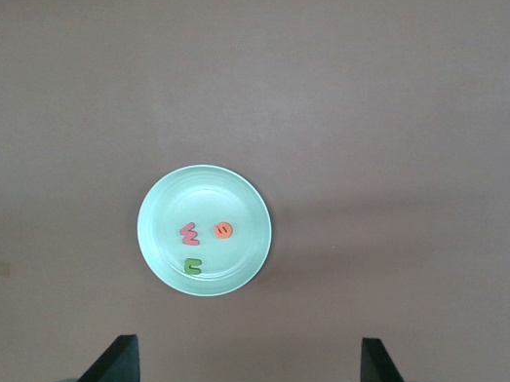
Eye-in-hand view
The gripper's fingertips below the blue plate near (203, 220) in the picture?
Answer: Yes.
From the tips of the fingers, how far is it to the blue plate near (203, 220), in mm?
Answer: 430 mm.
